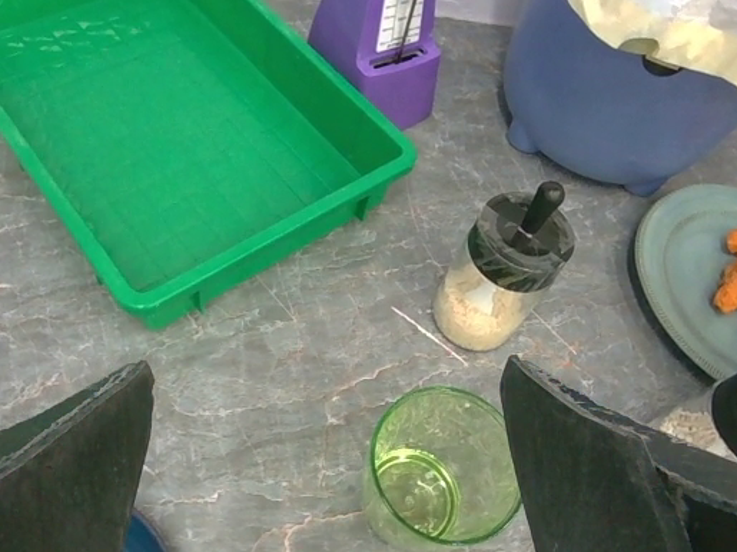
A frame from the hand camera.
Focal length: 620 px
- end effector tip to the bottle at <501, 275> distance: 0.252m.
- left or right from the jaws to the green tray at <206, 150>: Left.
